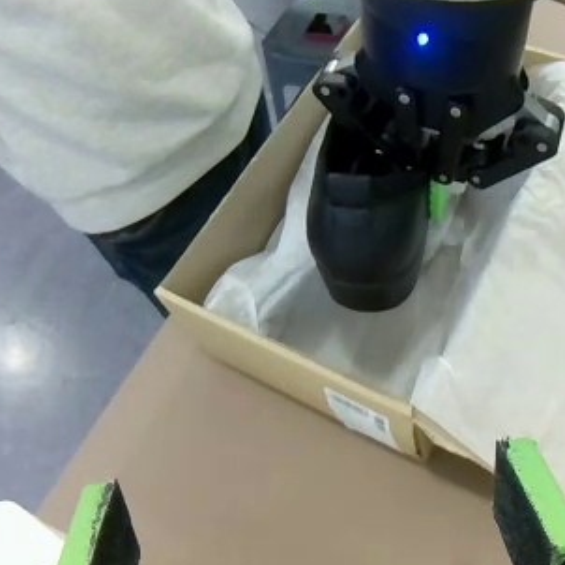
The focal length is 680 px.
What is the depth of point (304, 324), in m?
0.519
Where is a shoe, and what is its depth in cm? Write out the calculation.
Position in the image: (367, 206)
Opposite edges: (309, 211), (425, 230)
Size in pixels = √((425 − 309)² + (230 − 211)²) = 118 px
Real size ≈ 6.6 cm
Distance = focal length × real size / size in pixels = 680 × 6.6 / 118 = 38.0 cm
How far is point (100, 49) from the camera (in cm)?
58.4
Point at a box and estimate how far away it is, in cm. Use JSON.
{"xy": [238, 231], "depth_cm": 55.3}
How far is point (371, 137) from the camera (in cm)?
34.6
